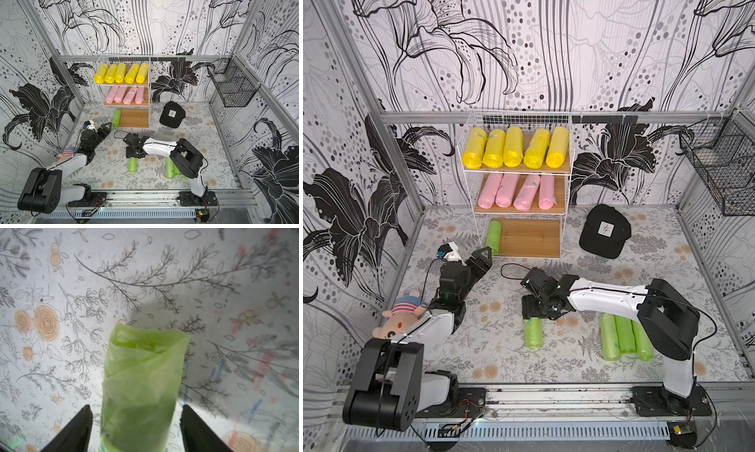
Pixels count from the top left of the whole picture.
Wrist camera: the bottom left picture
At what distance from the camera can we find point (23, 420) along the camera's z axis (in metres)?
0.18

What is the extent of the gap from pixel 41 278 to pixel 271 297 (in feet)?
0.67

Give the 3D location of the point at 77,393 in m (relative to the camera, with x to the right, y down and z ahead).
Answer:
(-0.088, 0.061, 0.143)

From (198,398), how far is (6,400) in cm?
28.6

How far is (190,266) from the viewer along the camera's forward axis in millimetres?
97

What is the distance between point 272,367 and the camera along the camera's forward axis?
98mm

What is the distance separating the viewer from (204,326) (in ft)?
0.34

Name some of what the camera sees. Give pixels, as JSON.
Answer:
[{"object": "lone green roll", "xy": [140, 383]}]

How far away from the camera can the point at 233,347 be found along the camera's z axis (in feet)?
0.33

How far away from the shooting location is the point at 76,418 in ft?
0.24

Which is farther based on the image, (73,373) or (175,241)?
(73,373)

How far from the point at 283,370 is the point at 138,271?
125 mm

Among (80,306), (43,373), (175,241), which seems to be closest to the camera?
(175,241)

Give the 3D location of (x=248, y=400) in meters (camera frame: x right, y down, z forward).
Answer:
(0.075, 0.043, 0.105)

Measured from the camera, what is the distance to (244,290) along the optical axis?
9.3cm

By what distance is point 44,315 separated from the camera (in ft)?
0.44

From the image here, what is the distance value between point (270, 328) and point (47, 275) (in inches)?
7.92

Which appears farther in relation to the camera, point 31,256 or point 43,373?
point 43,373
